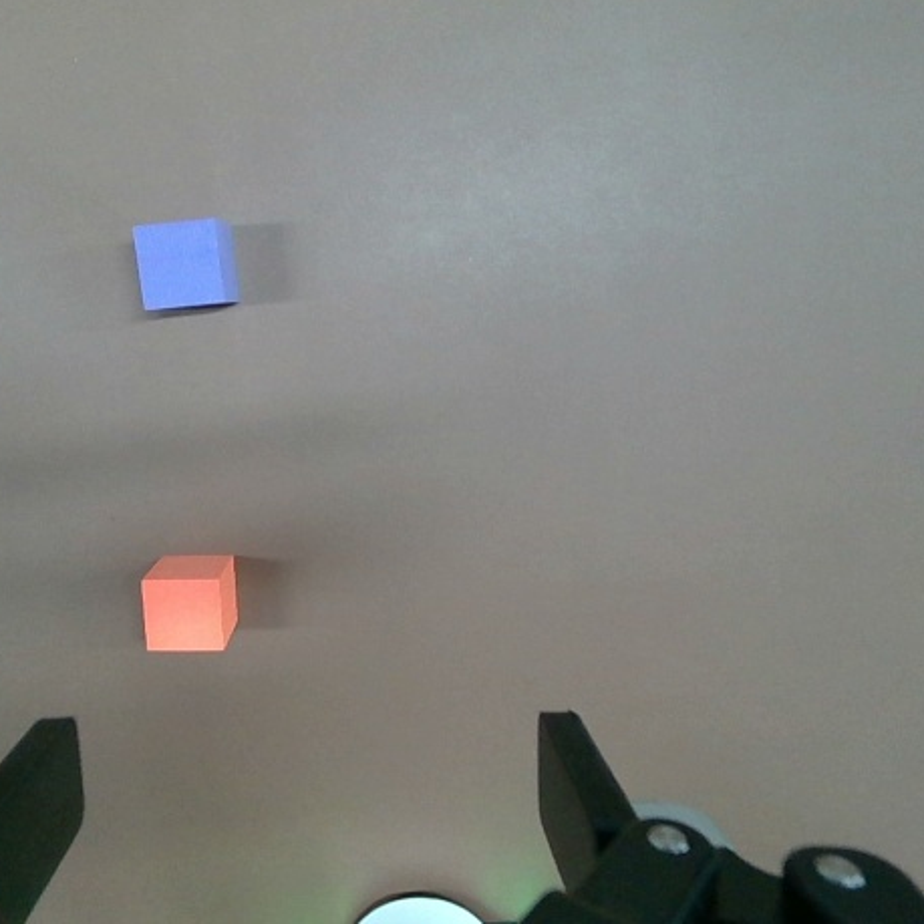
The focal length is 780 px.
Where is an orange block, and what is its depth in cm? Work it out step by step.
Position in the image: (188, 590)
Edge pixels: (189, 556), (189, 651)
Span in pixels = 651 - 556 = 95 px
Physical span: about 7.7 cm
Depth = focal length * physical span / span in pixels = 780 * 7.7 / 95 = 63.2 cm
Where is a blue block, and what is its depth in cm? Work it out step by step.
Position in the image: (184, 258)
Edge pixels: (139, 269), (235, 259)
Span in pixels = sqrt((235 - 139)^2 + (269 - 259)^2) = 97 px
Physical span: about 7.1 cm
Depth = focal length * physical span / span in pixels = 780 * 7.1 / 97 = 57.1 cm
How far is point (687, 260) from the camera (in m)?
0.605
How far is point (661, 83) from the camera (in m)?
0.581
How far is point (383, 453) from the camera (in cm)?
64.5
